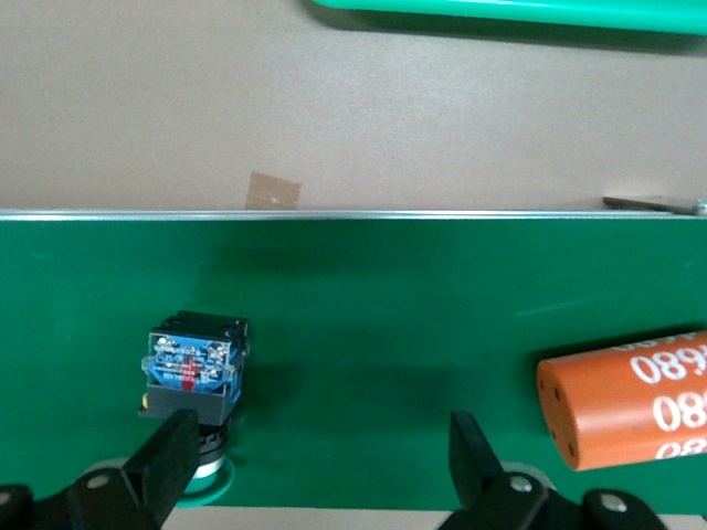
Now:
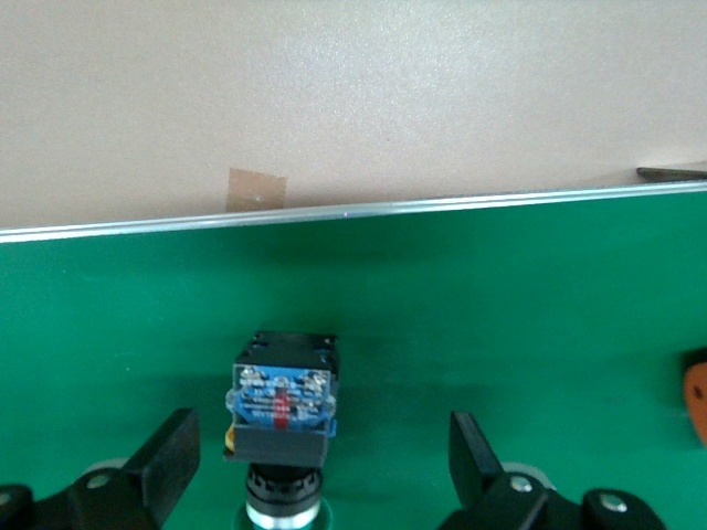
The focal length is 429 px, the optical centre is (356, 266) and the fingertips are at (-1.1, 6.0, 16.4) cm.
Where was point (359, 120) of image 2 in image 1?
[368, 139]
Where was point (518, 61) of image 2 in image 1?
[507, 99]
